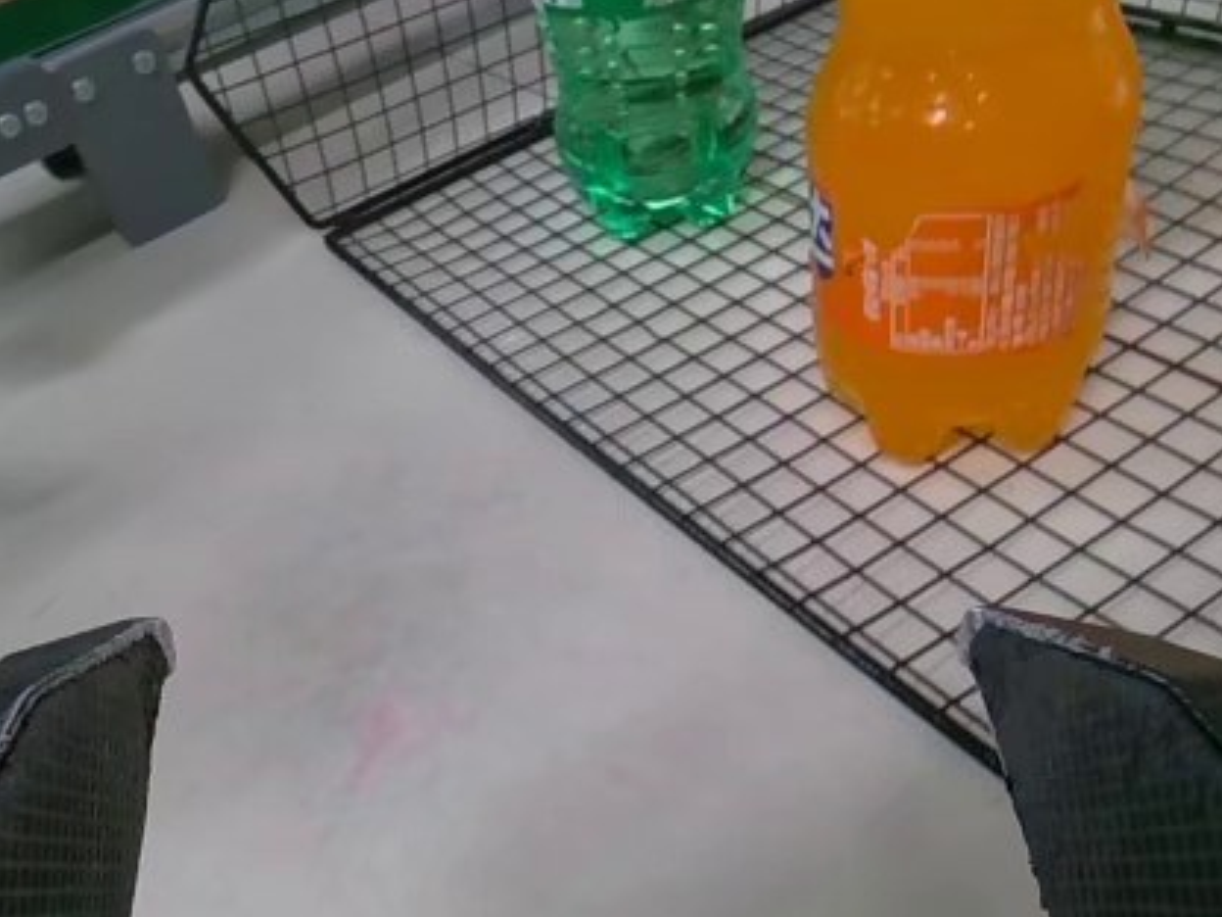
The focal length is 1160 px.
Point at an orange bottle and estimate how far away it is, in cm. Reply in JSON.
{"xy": [973, 121], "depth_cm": 20.7}
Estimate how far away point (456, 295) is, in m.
0.358
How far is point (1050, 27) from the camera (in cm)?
19.7
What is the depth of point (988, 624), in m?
0.098
